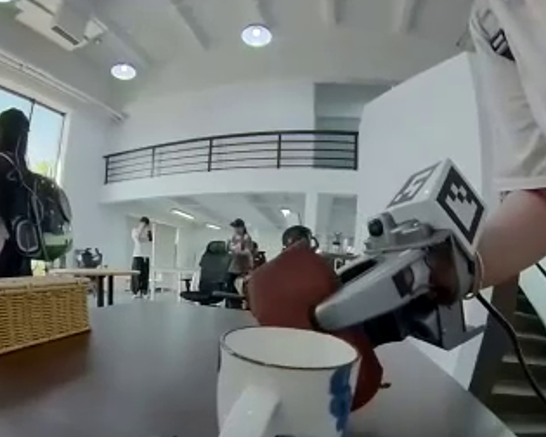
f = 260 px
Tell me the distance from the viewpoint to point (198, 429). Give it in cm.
Roughly 15.5 cm.

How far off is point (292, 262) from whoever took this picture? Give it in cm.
Roughly 21.8 cm.

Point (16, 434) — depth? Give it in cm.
Roughly 9.1 cm.

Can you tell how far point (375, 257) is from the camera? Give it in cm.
Roughly 24.4 cm.

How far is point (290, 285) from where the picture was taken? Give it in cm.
Roughly 20.4 cm.

